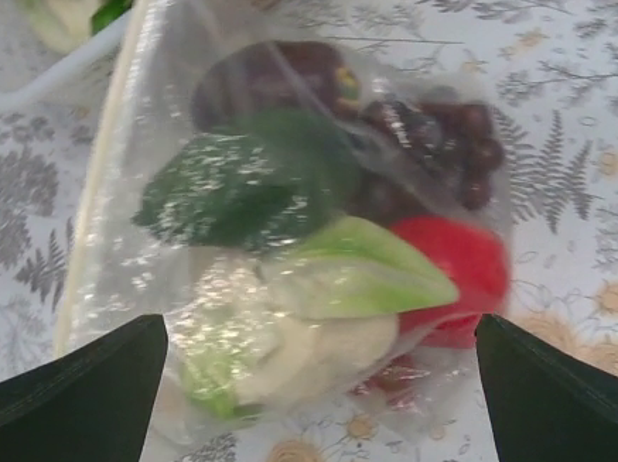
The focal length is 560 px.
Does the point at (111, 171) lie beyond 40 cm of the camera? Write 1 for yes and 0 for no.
0
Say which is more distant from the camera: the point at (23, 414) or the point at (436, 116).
the point at (436, 116)
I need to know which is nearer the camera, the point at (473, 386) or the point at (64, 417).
the point at (64, 417)
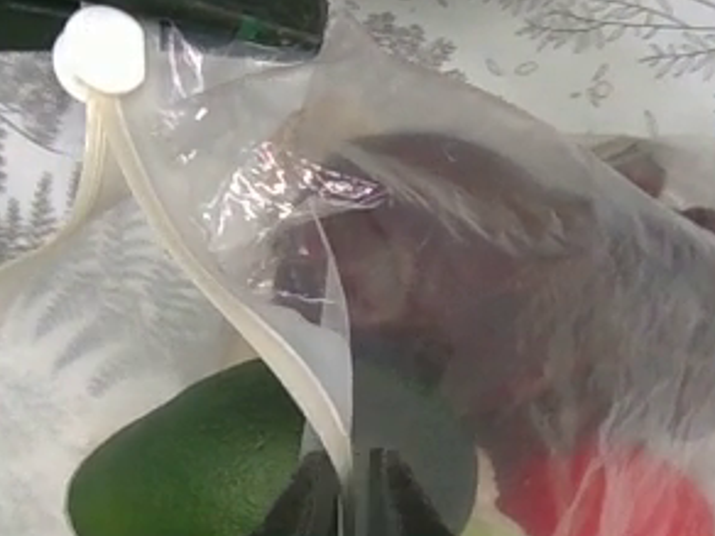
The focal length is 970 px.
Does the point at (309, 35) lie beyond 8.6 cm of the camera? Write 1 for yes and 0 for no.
1
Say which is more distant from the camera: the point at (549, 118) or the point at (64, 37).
the point at (549, 118)
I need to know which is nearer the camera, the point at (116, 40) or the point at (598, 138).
the point at (116, 40)
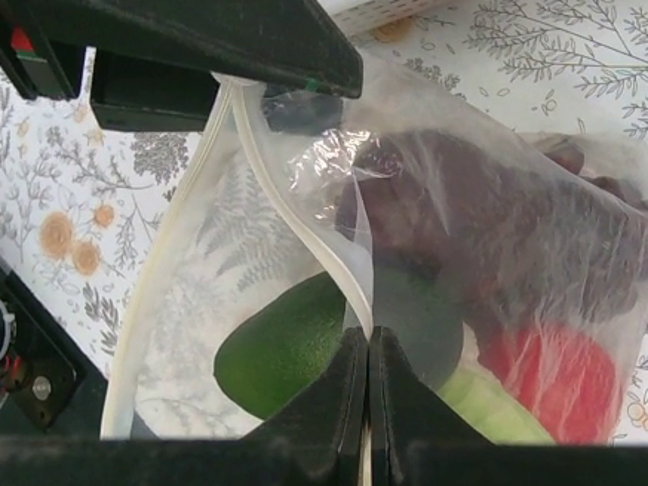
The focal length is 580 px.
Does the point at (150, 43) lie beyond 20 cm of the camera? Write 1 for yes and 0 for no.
0
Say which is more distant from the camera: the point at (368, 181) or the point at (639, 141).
the point at (639, 141)
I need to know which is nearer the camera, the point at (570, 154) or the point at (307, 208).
the point at (307, 208)
